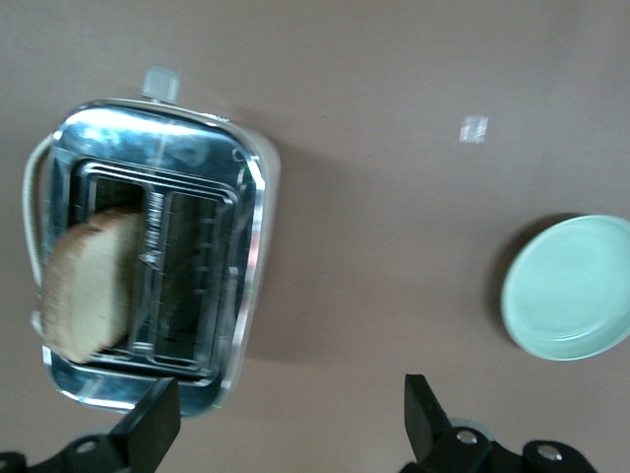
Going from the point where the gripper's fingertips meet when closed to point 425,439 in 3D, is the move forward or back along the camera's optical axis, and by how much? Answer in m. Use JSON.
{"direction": "back", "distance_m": 0.045}

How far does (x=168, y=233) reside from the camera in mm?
279

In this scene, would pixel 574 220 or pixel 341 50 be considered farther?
pixel 574 220

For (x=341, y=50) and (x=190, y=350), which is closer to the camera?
(x=190, y=350)

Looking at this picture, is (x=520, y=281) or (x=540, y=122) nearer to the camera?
(x=540, y=122)

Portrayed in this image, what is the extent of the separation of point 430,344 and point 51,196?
456mm

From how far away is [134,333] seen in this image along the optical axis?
297 mm

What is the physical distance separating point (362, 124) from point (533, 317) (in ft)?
1.111

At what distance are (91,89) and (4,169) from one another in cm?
13.8

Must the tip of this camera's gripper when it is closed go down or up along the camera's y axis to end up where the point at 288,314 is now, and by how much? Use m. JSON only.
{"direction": "down", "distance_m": 0.034}

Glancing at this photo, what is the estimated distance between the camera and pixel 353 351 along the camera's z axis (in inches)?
20.20

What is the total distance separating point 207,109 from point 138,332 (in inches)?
10.02

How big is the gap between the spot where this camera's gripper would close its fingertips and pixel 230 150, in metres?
0.165

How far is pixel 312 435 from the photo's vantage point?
544mm

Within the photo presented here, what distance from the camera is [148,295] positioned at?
0.947 feet

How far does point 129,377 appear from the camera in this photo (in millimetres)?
302

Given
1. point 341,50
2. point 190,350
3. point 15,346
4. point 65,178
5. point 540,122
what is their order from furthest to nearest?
point 15,346
point 540,122
point 341,50
point 190,350
point 65,178

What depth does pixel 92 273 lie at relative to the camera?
0.835 ft

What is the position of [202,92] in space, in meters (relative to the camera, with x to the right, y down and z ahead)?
(-0.128, -0.165, 0.421)

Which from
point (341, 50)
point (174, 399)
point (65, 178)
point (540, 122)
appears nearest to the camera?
point (174, 399)

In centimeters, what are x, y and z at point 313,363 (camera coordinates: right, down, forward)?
(-0.6, 16.5, 51.5)

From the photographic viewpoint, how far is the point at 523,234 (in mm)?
484

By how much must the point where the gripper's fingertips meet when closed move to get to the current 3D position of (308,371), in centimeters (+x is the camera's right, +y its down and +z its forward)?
(-0.3, 11.4, 35.3)

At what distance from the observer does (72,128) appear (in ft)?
0.829

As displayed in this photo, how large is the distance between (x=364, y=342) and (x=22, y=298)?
17.14 inches

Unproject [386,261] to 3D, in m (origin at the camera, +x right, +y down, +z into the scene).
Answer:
(0.086, 0.026, 0.484)

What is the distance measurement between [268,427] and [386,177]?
0.380 metres
